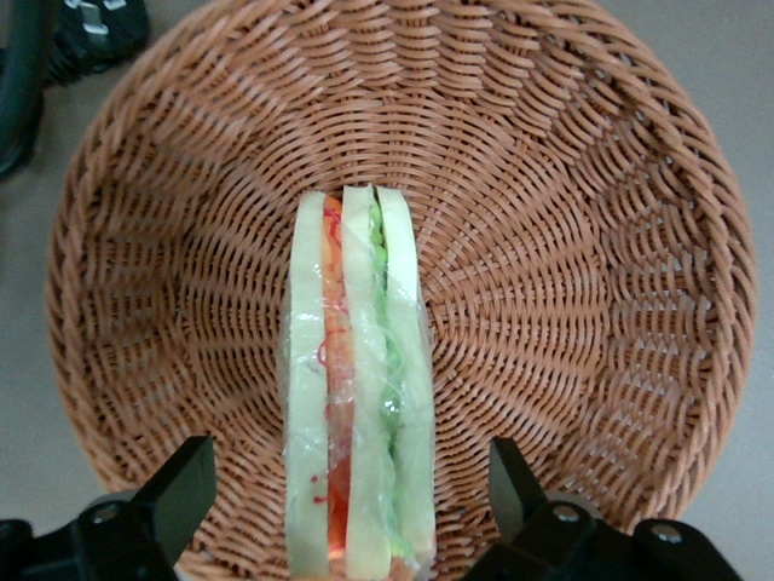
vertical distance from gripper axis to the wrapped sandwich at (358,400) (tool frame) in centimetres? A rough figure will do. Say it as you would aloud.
Two centimetres up.

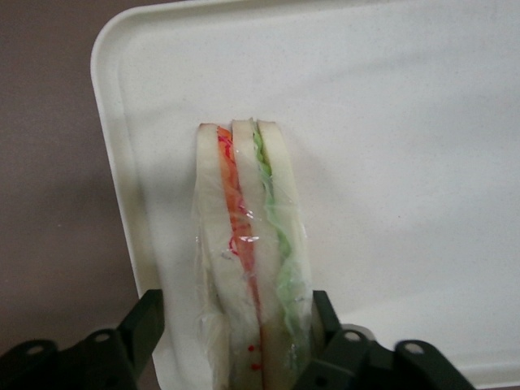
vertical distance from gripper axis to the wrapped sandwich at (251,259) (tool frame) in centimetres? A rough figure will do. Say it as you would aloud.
Three centimetres up.

